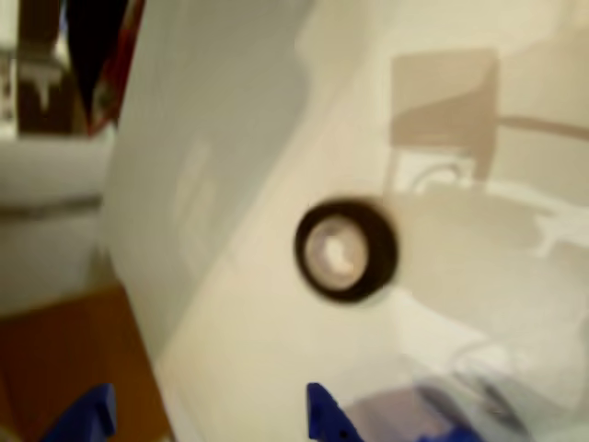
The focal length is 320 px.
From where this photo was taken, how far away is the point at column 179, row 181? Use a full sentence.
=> By my estimate, the point at column 179, row 181 is 40cm from the camera.
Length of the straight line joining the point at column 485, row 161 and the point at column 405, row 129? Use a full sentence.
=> The estimated distance from the point at column 405, row 129 to the point at column 485, row 161 is 5cm.
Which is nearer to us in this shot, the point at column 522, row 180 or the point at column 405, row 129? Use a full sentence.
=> Looking at the point at column 522, row 180 and the point at column 405, row 129, the camera sits closer to the point at column 522, row 180.
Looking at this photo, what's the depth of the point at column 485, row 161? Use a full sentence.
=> The camera depth at the point at column 485, row 161 is 17cm.
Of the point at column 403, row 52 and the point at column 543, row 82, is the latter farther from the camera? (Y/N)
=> N
